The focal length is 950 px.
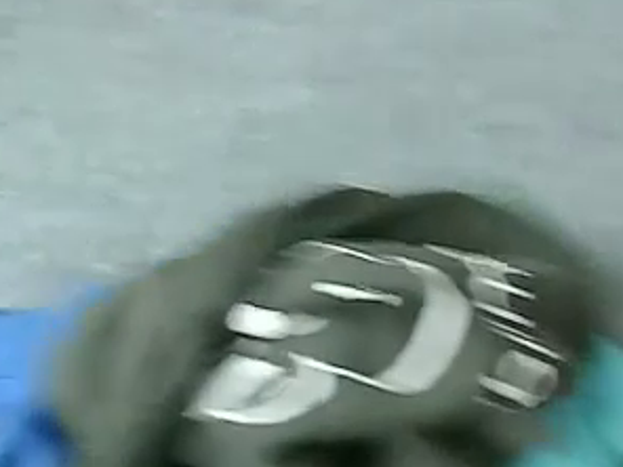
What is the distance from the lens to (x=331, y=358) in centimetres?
24.6

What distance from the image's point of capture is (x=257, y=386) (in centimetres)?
24.3

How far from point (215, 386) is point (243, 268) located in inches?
1.36

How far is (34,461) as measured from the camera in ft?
0.929

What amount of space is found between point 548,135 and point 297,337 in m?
0.201

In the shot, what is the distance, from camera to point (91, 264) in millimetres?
452

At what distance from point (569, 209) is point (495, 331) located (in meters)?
0.149

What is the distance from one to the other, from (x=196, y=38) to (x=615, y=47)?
0.203 m

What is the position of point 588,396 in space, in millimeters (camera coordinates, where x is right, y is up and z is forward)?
(93, -55, 321)

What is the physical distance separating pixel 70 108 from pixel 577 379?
1.041 feet

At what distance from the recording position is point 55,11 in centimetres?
54.0

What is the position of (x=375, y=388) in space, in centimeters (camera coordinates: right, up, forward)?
(1.7, -3.9, 24.1)

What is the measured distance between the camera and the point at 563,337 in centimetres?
28.2

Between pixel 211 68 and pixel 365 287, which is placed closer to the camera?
pixel 365 287

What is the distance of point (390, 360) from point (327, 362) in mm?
16

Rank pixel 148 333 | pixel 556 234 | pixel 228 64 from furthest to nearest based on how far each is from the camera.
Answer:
pixel 228 64, pixel 556 234, pixel 148 333

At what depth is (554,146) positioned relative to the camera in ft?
1.331

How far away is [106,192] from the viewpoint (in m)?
0.470

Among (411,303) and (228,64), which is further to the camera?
(228,64)

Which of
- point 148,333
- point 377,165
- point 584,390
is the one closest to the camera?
point 148,333

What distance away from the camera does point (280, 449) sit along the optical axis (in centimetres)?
23.5

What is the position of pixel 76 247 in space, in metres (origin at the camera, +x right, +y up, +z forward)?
(-0.114, -0.006, 0.459)
